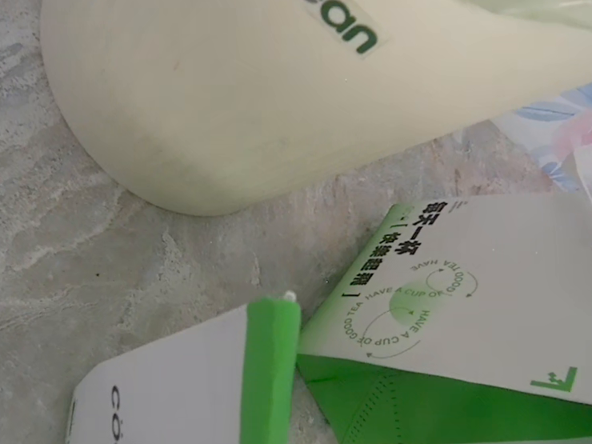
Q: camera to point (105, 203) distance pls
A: 36.1 cm
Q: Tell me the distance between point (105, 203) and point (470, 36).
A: 26.4 cm
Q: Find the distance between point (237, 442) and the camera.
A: 10.2 cm
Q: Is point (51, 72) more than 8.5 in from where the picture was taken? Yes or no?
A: Yes
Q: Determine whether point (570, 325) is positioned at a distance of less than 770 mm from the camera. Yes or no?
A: Yes
